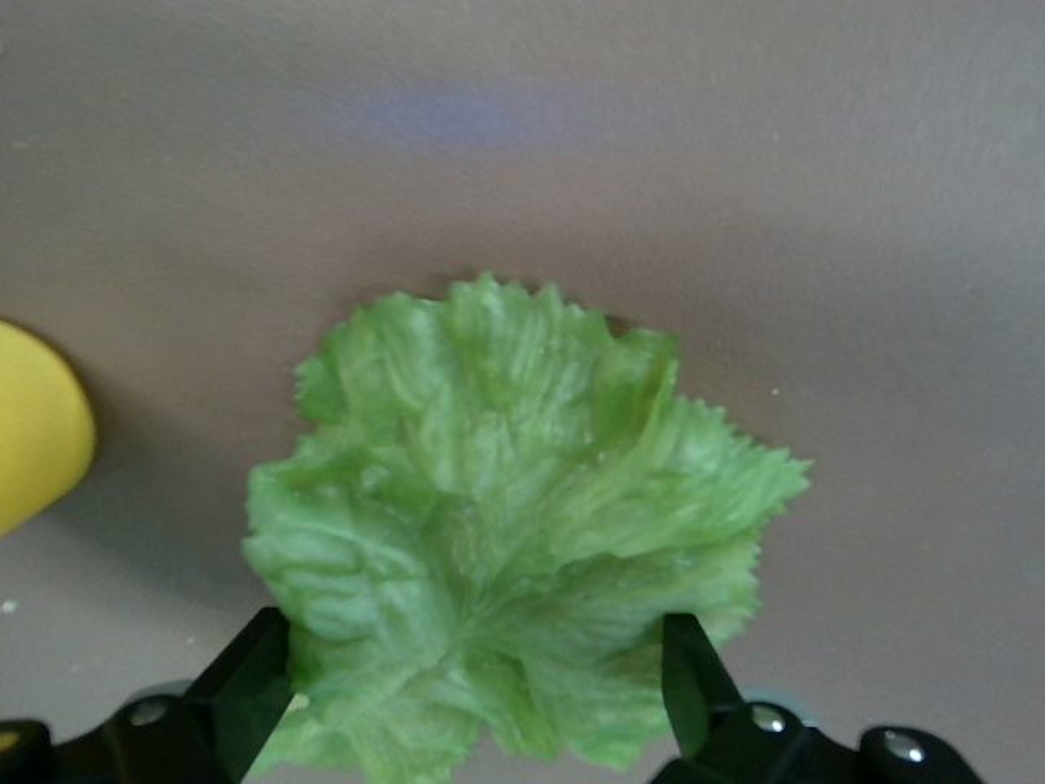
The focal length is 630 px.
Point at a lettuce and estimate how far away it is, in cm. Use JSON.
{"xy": [506, 494], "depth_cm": 12.8}
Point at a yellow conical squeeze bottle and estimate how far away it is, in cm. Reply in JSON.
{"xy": [44, 412], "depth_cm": 13.2}
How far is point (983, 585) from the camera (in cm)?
14.7
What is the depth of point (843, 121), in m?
0.111
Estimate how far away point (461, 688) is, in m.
0.148
